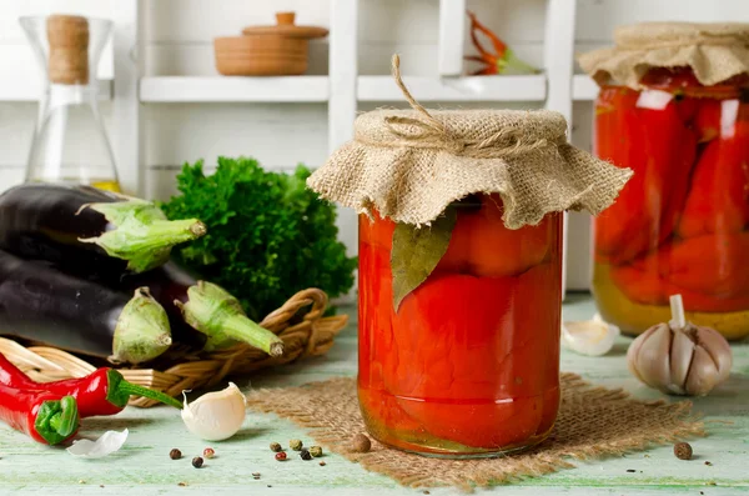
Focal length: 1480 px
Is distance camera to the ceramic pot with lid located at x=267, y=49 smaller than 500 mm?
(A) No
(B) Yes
(A)
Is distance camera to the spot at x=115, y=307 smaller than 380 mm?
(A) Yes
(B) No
(B)
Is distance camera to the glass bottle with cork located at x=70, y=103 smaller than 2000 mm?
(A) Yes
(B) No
(A)
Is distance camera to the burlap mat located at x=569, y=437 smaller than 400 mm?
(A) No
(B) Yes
(A)
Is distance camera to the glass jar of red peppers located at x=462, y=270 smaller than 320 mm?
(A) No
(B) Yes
(A)
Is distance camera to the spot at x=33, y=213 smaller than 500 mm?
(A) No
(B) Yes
(A)
